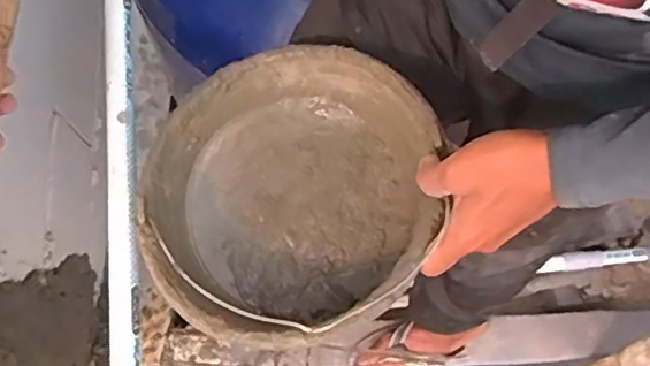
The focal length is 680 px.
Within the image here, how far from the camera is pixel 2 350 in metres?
0.778

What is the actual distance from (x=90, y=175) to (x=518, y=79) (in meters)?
0.821

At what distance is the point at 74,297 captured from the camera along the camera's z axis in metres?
1.038

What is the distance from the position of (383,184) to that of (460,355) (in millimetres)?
794

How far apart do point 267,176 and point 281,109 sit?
6.6cm

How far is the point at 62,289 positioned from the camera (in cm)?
98.3

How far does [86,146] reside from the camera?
1.163 meters

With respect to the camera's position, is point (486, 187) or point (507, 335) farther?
point (507, 335)

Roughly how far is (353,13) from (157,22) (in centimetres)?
30.5

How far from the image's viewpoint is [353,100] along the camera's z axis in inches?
24.32

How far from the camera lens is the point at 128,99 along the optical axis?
24.73 inches

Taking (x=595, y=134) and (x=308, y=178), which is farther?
(x=308, y=178)

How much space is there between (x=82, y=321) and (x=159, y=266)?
634 mm

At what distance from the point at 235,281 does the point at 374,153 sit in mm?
168

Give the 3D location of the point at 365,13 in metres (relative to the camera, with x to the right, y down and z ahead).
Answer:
(0.036, -0.151, 0.613)

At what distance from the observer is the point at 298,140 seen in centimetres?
62.5

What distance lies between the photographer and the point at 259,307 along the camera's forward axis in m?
0.583

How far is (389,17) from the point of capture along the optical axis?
612 mm

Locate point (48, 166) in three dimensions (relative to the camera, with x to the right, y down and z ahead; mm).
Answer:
(-443, -27, 1083)

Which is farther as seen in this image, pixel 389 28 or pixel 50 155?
pixel 50 155

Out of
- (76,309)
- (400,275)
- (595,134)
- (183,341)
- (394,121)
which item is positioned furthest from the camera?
(183,341)

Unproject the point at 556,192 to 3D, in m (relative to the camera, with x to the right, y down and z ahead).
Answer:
(0.146, 0.006, 0.440)

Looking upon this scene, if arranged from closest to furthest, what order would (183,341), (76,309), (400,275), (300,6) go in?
1. (400,275)
2. (300,6)
3. (76,309)
4. (183,341)
